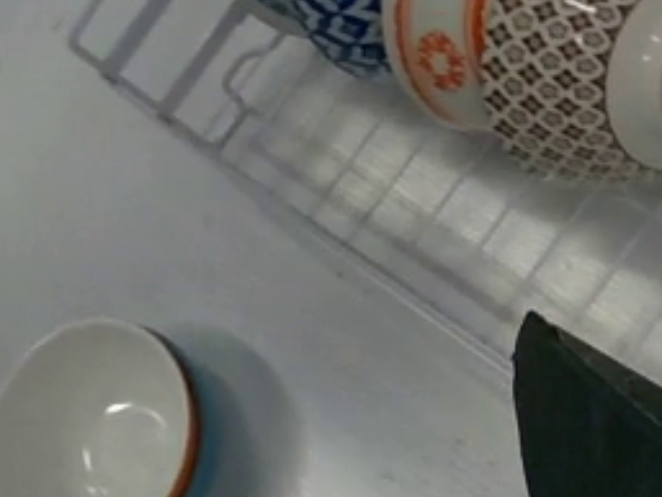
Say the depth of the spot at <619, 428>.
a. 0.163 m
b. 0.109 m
b.

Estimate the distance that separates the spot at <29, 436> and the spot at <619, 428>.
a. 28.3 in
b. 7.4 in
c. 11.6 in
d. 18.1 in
d.

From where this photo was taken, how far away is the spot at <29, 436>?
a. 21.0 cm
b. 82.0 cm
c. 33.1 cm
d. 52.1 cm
d.

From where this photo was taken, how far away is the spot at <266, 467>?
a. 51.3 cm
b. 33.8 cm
a.

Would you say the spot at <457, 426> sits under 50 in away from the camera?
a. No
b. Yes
b.

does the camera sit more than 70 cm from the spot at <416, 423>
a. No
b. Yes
a.

